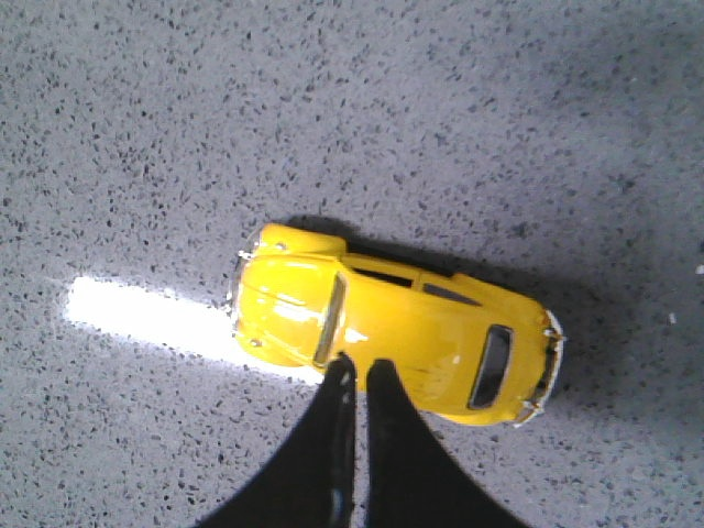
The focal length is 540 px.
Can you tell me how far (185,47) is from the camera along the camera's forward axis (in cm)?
20.4

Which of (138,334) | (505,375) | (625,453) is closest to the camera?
(505,375)

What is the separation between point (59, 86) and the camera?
211mm

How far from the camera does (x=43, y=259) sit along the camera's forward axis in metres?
0.21

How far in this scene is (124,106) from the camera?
8.16 inches

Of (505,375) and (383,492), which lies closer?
(383,492)

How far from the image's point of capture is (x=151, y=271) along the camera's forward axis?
0.683ft

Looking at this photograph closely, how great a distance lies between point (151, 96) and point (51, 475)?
155mm

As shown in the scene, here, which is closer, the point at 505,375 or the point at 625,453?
the point at 505,375

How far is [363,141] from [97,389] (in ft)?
0.46

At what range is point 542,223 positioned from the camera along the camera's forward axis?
189mm

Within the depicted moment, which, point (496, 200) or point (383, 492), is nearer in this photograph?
point (383, 492)

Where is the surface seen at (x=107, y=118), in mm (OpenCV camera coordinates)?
(-95, -51, 208)

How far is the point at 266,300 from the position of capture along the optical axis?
178 millimetres

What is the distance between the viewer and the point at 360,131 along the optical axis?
0.643ft

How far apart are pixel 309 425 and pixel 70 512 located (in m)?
0.18

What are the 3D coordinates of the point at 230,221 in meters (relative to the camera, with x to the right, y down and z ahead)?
(-0.048, -0.012, 0.204)

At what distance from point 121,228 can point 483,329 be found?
5.54 inches

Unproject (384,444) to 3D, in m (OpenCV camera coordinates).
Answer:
(0.004, 0.029, 0.081)

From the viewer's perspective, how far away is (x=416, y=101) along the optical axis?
193mm

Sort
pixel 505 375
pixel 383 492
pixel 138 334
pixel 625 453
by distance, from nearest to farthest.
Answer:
pixel 383 492, pixel 505 375, pixel 625 453, pixel 138 334

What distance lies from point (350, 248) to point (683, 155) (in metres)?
0.12

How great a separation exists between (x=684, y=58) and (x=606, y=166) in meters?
0.04
